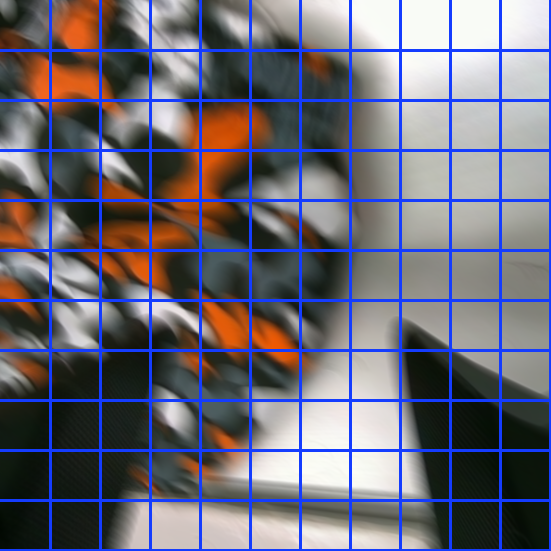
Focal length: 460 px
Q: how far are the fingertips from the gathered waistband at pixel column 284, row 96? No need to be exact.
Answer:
8 cm
